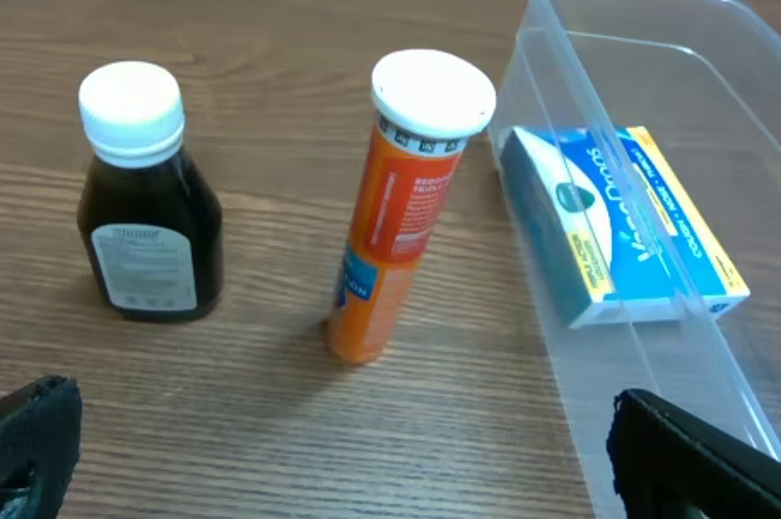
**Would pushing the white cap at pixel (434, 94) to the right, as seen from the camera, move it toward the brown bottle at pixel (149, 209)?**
no

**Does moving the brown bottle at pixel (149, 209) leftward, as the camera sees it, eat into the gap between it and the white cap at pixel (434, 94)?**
no

